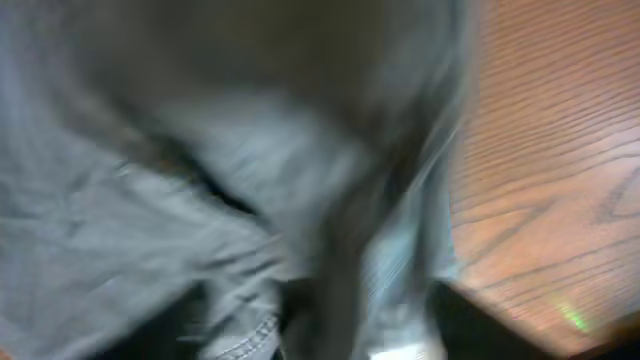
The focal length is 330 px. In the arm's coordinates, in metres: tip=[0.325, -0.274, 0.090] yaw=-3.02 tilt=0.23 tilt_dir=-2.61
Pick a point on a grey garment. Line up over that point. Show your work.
Grey garment: pixel (303, 94)
Spot straight below the gripper: (284, 179)
Gap right in the picture ~ 0.011 m
Gap up in the picture ~ 0.047 m
Picture right, in the arm's axes = (cos(yaw), sin(yaw)) = (cos(-3.02), sin(-3.02)) = (-0.993, -0.121)
Picture up, in the arm's axes = (-sin(yaw), cos(yaw)) = (0.121, -0.993)
Move = gap right * picture right + gap up * picture up = 0.011 * (-0.993, -0.121) + 0.047 * (0.121, -0.993) = (-0.005, -0.048) m
Target = tip + move = (0.325, -0.274) + (-0.005, -0.048) = (0.320, -0.322) m
Distance to move = sqrt((-0.005)**2 + (-0.048)**2) = 0.048 m
Lined up before the move (within 0.02 m)? 0.048 >= 0.02, so no
